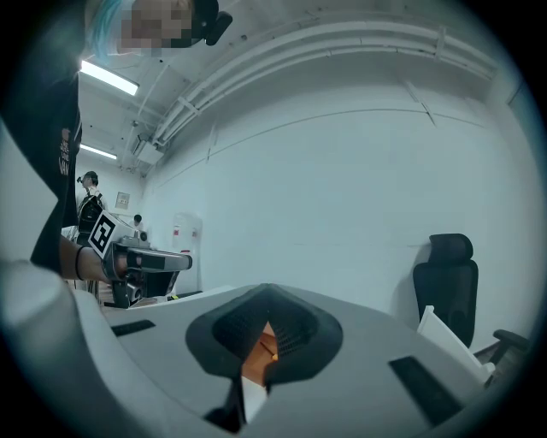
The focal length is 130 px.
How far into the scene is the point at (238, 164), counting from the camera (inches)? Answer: about 49.7 in
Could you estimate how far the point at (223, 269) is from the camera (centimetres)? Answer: about 115.8 cm
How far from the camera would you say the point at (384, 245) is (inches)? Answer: about 24.5 in
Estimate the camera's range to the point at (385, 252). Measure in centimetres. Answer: about 61.0 cm
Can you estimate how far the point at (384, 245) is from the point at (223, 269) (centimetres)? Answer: about 130.1 cm
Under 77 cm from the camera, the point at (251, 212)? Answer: no
